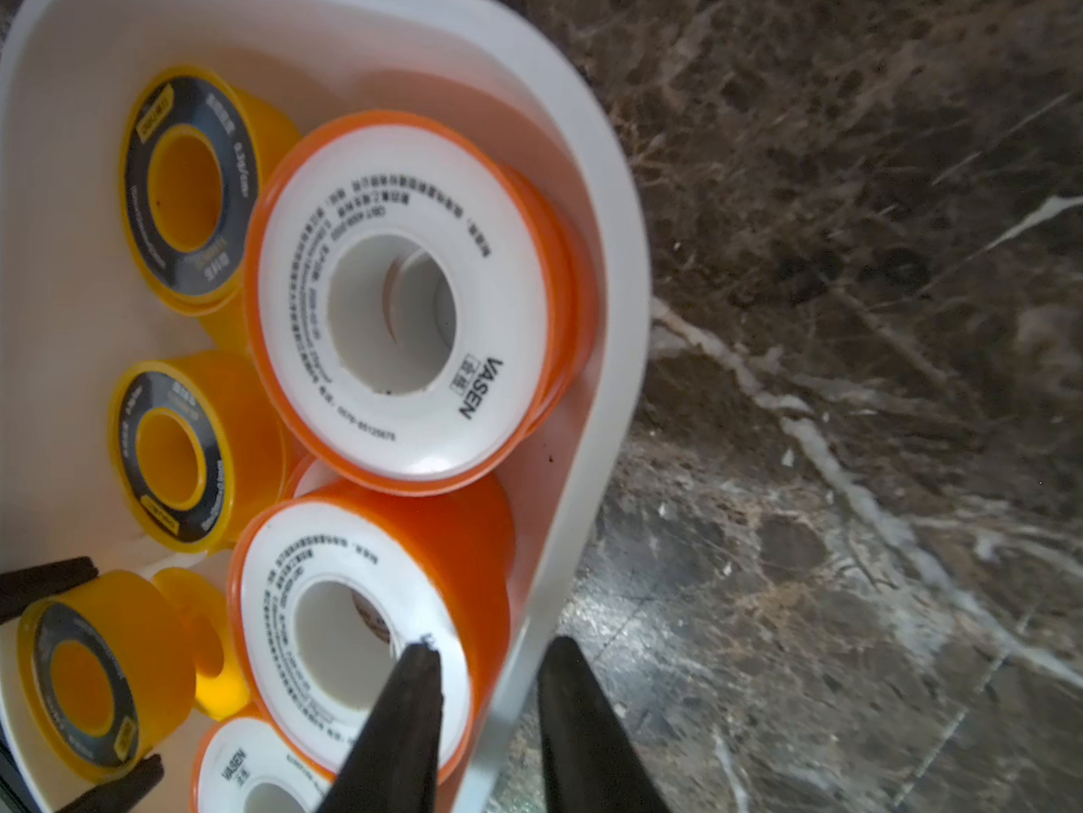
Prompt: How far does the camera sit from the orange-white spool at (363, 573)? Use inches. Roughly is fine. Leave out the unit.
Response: 4

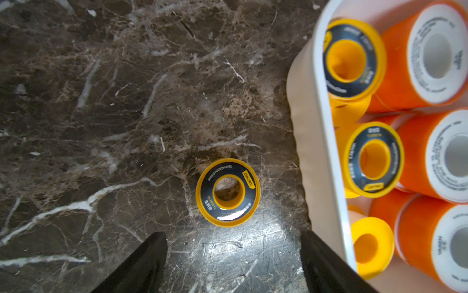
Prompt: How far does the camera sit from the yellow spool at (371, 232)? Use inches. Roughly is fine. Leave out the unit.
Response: 6

